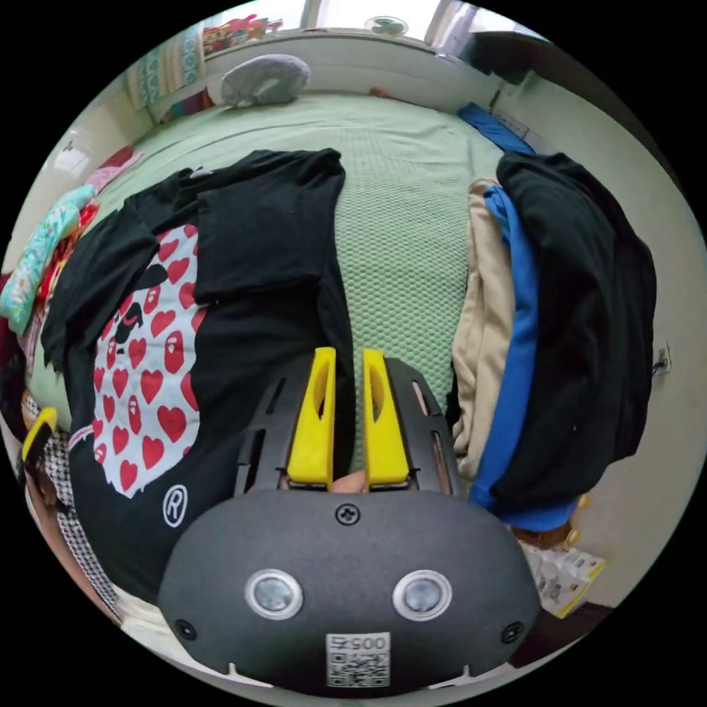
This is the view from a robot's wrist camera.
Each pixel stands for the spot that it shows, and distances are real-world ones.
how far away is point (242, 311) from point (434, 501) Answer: around 204 mm
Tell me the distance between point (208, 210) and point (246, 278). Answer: around 161 mm
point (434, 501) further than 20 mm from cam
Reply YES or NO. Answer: YES
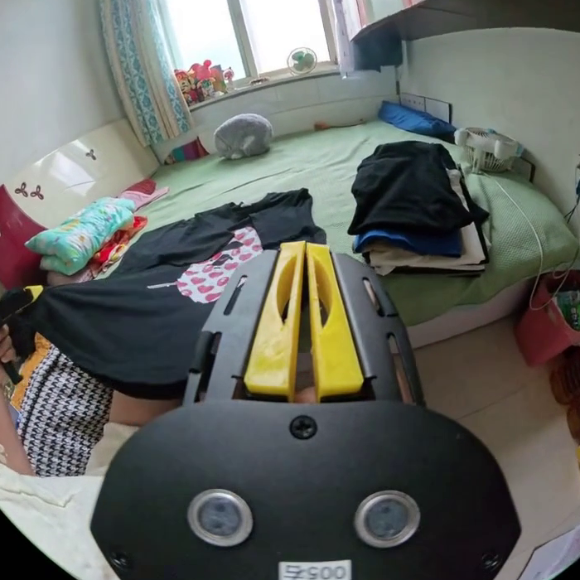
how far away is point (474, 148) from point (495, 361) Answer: around 828 mm
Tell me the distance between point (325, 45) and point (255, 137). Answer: around 1120 mm
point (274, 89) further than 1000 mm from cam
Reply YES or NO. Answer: YES
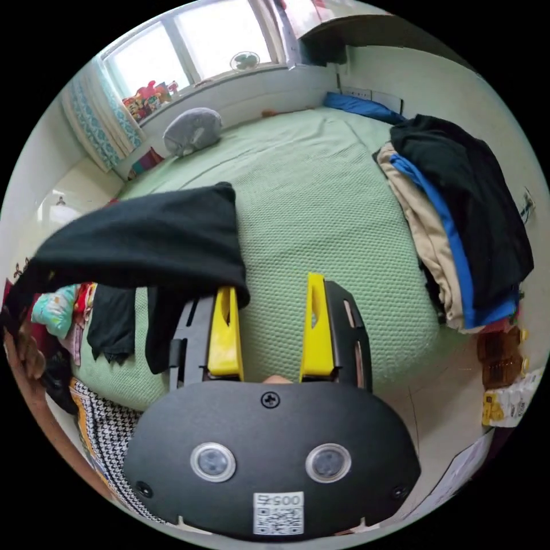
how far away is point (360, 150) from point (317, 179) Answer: around 222 mm
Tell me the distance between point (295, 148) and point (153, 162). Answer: around 1416 mm
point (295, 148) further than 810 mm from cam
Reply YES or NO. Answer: NO
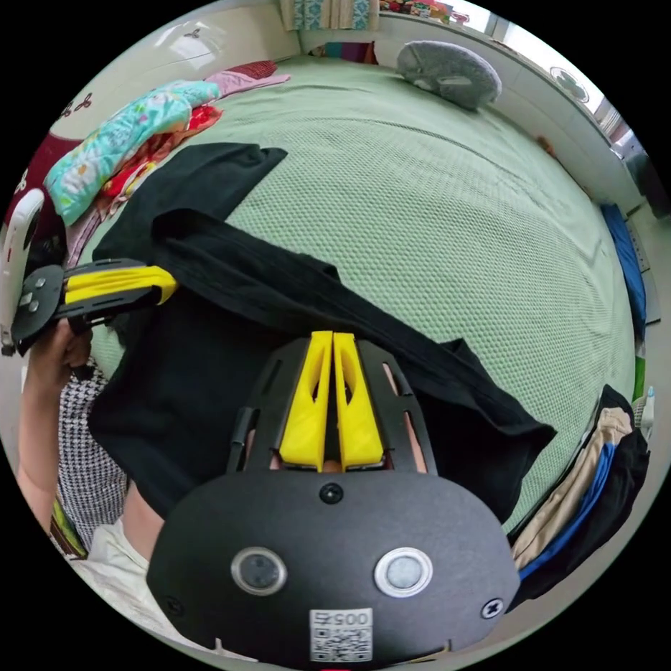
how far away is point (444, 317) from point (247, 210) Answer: around 263 mm
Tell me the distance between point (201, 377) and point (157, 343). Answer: around 76 mm
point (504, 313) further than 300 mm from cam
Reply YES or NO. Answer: NO
